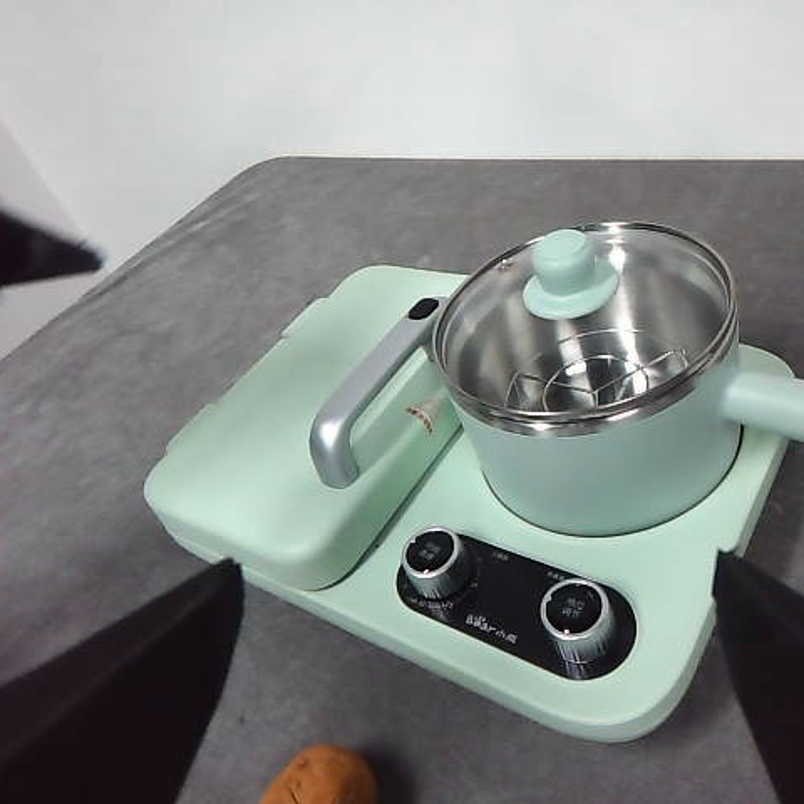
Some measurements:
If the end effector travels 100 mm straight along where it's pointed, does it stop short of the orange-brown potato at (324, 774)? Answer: yes
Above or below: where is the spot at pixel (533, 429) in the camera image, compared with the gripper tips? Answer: In the camera image, the spot at pixel (533, 429) is above the gripper tips.
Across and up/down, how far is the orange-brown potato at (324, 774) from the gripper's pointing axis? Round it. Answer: Go 3 in left and 9 in down.
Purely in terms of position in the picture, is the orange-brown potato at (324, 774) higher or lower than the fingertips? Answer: The orange-brown potato at (324, 774) is lower in the picture.
